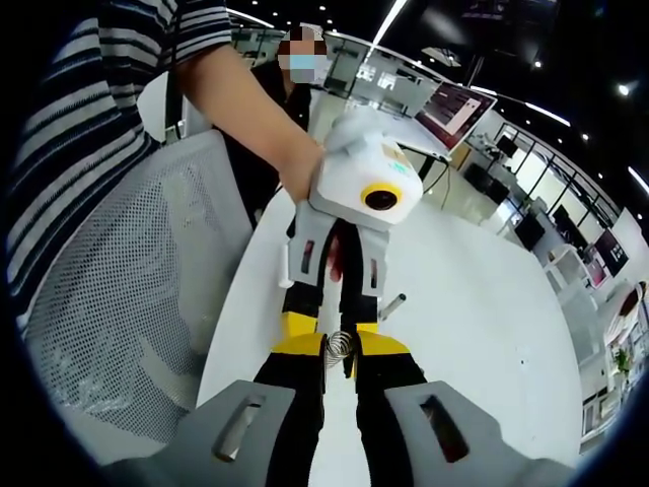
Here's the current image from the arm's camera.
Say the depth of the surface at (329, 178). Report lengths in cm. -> Around 14.1 centimetres.
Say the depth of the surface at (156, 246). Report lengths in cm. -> Around 16.7 centimetres.
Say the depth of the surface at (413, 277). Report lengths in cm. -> Around 36.9 centimetres.
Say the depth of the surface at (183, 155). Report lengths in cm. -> Around 17.9 centimetres.
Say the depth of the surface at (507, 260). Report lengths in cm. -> Around 57.1 centimetres.
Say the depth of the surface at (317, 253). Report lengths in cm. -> Around 15.7 centimetres.
